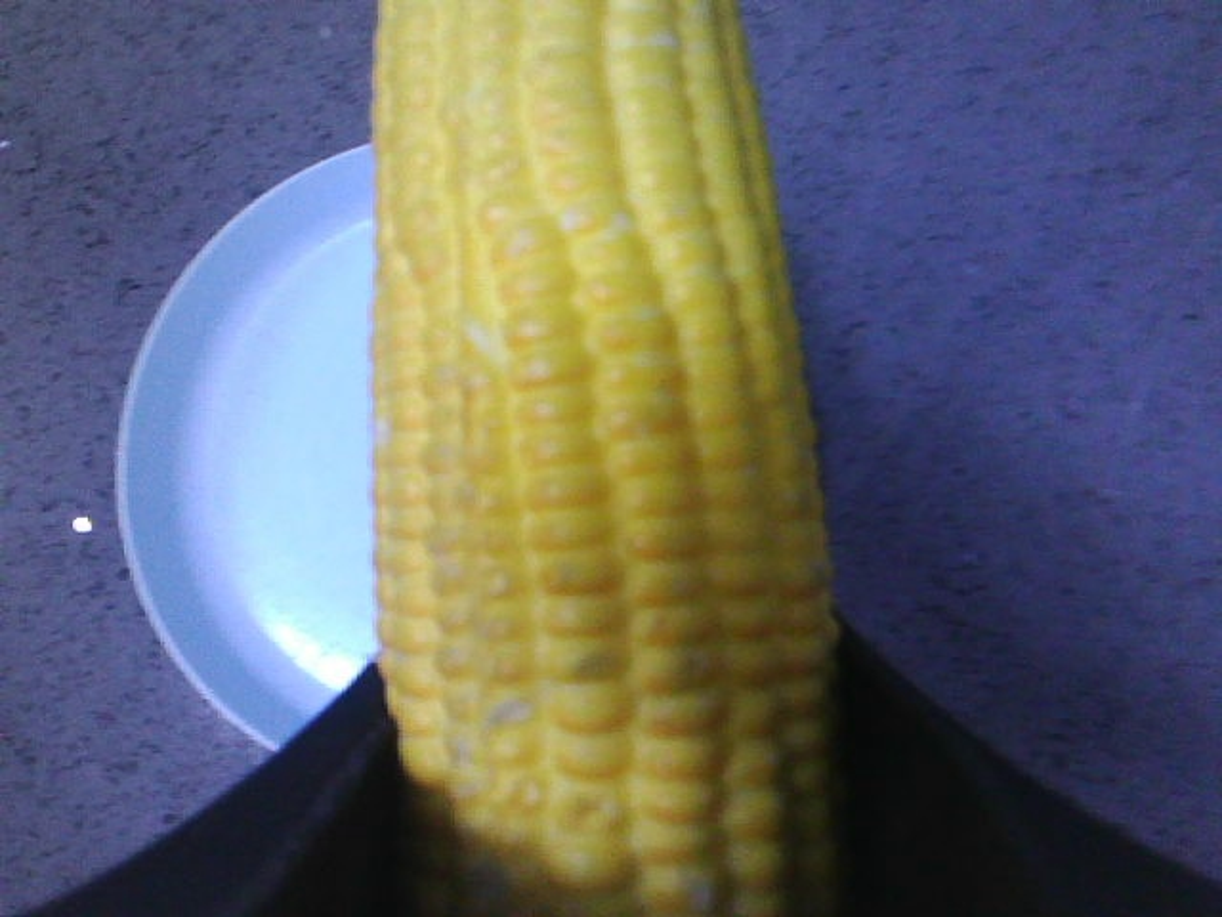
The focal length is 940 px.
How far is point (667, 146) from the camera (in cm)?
8.6
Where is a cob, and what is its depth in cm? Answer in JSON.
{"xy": [608, 625], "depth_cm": 7.7}
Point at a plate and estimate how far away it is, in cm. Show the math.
Location: (243, 469)
Edges: (244, 211), (247, 731)
Size in the image = sqrt((247 - 244)^2 + (731 - 211)^2) = 520 px
Actual size ≈ 14.7 cm
Distance from the camera = focal length * actual size / size in the image = 940 * 14.7 / 520 = 26.6 cm
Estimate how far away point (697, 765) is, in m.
0.077
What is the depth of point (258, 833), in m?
0.070
